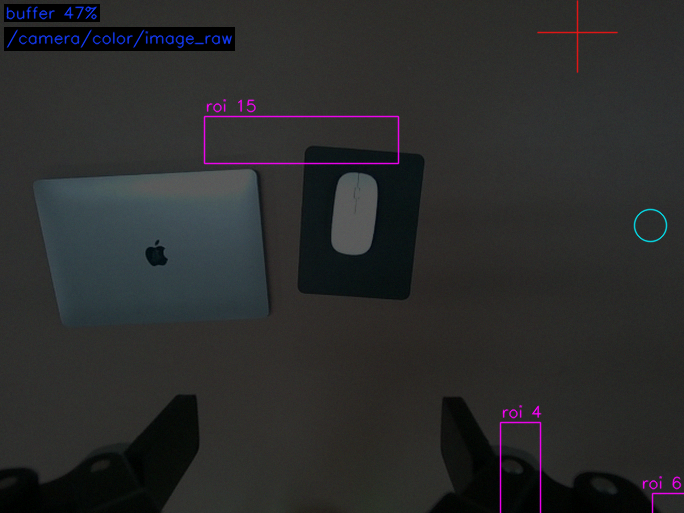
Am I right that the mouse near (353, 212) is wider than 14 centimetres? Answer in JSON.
{"result": false}

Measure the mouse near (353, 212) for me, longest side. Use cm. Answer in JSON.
{"result_cm": 11.3}

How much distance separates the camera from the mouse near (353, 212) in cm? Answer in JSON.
{"result_cm": 56.0}

